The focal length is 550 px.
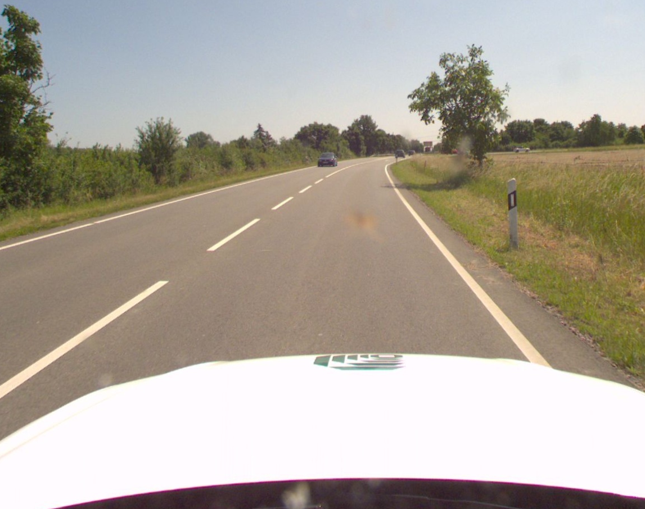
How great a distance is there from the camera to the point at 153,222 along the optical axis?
40.2 feet

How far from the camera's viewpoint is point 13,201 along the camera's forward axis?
54.6 ft

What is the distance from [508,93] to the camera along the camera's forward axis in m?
22.3

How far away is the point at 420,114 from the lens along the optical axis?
23.1 metres

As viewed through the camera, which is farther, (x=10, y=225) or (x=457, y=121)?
(x=457, y=121)

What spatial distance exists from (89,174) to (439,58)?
50.4 feet

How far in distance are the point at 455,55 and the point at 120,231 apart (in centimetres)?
1748

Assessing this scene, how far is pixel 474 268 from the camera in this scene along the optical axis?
22.8ft

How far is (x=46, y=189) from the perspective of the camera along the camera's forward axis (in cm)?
1669

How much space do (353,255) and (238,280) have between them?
2.00 meters

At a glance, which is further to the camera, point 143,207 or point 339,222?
point 143,207

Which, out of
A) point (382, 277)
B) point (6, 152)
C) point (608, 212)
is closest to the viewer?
point (382, 277)

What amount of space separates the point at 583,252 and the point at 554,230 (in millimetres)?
1895

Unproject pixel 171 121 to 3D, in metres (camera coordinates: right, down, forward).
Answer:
(-7.11, -6.25, 25.56)

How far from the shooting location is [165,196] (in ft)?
63.5

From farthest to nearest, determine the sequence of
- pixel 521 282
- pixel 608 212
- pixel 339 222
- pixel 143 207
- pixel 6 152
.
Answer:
1. pixel 6 152
2. pixel 143 207
3. pixel 339 222
4. pixel 608 212
5. pixel 521 282

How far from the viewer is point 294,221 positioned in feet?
39.2

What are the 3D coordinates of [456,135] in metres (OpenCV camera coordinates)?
(6.28, -5.47, 24.64)

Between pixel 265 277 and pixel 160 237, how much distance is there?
4.07 metres

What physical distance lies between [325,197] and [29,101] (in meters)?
9.81

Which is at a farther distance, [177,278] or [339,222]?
[339,222]

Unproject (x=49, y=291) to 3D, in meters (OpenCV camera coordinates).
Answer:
(-3.02, 0.36, 6.43)

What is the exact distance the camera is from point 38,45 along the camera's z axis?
54.3 ft
